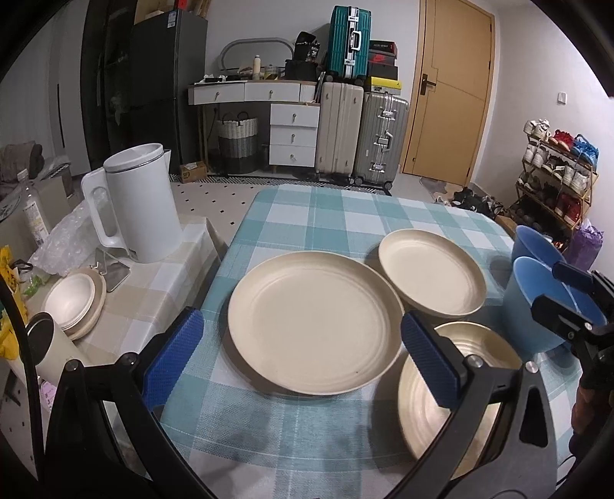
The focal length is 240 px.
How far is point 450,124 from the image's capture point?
2.183m

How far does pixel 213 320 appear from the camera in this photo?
28.7 cm

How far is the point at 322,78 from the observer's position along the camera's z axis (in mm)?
1634

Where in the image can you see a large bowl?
(529, 320)

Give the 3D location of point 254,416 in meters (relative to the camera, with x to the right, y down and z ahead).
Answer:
(-0.047, 0.183, 0.189)

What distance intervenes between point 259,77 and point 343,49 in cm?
76.9

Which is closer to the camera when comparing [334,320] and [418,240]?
[334,320]

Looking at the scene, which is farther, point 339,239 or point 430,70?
point 430,70

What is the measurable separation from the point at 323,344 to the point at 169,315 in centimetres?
34.2

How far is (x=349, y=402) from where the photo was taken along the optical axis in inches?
8.23

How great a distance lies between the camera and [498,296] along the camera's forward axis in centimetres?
34.2

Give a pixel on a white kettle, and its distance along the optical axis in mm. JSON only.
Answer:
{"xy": [142, 207], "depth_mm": 431}

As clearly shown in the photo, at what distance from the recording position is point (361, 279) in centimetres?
35.3

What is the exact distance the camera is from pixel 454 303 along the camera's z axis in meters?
0.326

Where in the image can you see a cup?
(50, 346)

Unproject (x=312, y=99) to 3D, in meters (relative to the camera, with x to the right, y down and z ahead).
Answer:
(0.106, -1.155, 1.705)

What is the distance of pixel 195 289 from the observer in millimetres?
558

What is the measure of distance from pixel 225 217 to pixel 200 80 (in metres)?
1.608

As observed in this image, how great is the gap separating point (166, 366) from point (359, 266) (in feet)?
1.053

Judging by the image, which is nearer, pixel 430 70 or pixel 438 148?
pixel 430 70
